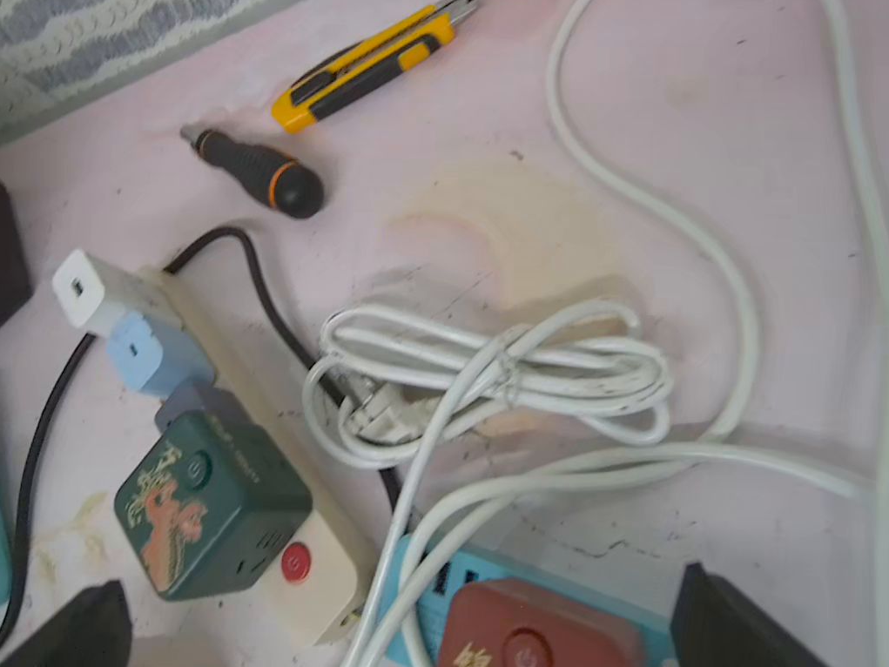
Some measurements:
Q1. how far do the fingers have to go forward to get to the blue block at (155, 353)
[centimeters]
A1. 19.4 cm

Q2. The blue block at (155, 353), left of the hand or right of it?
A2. left

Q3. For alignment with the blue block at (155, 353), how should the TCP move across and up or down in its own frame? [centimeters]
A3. left by 12.7 cm; down by 8.1 cm

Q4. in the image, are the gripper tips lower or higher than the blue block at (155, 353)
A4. lower

